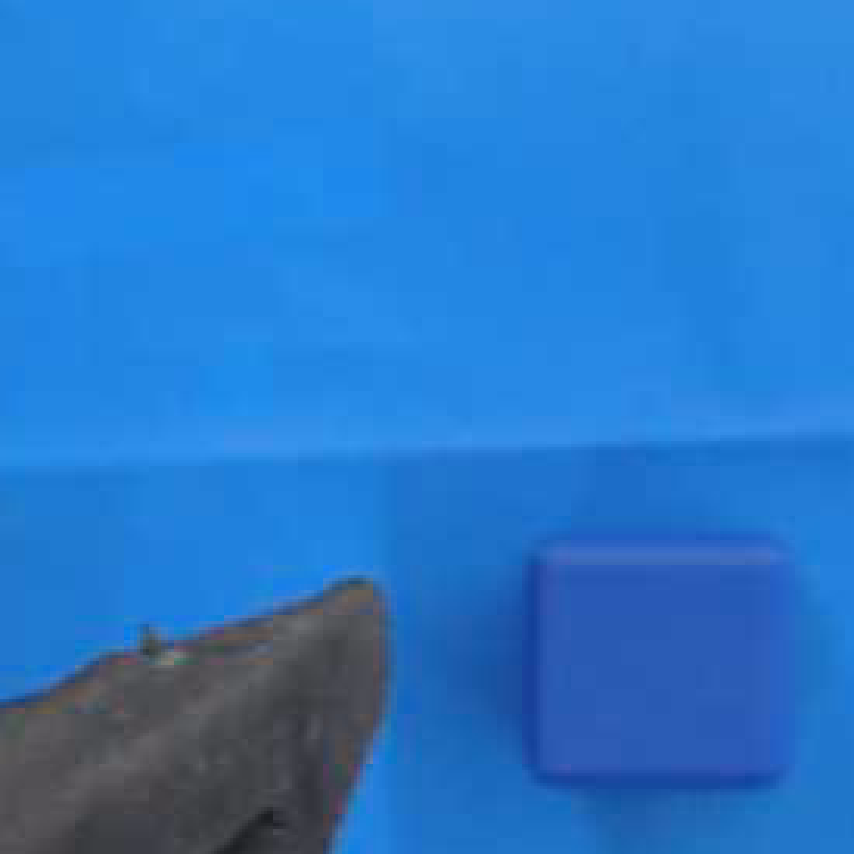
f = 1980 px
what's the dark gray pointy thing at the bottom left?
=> it looks like the tip of one of the gripper's fingers.
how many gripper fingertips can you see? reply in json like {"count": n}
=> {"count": 1}
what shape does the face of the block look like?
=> square with slightly rounded corners
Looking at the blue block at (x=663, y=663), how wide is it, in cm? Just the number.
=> 4.2
